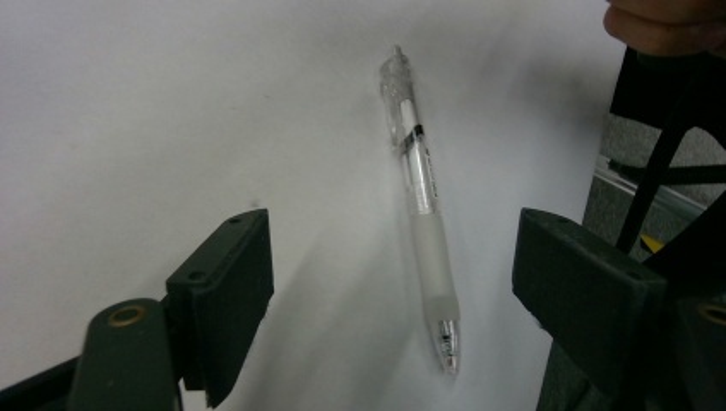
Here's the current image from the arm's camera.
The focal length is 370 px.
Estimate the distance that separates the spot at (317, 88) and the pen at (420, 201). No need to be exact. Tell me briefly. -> I get 3 inches.
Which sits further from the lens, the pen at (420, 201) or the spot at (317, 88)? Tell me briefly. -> It's the spot at (317, 88).
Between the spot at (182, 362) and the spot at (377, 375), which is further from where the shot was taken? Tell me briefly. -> The spot at (377, 375), by depth.
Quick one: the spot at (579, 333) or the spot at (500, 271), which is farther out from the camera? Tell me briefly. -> Looks like the spot at (500, 271).
